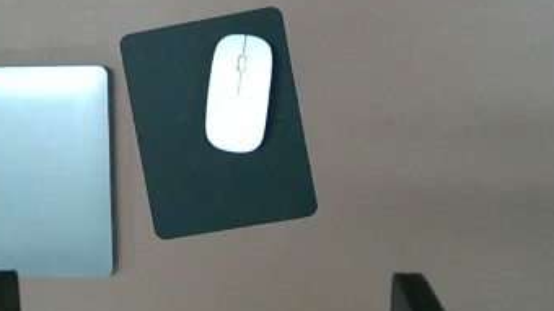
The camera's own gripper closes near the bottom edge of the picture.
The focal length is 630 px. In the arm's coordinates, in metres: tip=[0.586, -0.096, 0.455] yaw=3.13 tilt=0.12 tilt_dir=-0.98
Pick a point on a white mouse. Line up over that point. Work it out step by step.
White mouse: at (241, 67)
Going straight down, the gripper lands at: (268, 136)
Gap right in the image ≈ -0.024 m
Gap up in the image ≈ 0.069 m
Image right, in the arm's axes = (cos(yaw), sin(yaw)) = (cos(3.13), sin(3.13)) = (-1.000, 0.012)
Image up, in the arm's axes = (-sin(yaw), cos(yaw)) = (-0.012, -1.000)
Move = gap right × image right + gap up × image up = -0.024 × (-1.000, 0.012) + 0.069 × (-0.012, -1.000) = (0.023, -0.069) m
New position = tip + move = (0.586, -0.096) + (0.023, -0.069) = (0.609, -0.165) m
Length of the move = √(0.023² + (-0.069)²) = 0.073 m
Lined up already (within 0.02 m)? 0.073 ≥ 0.02, so no
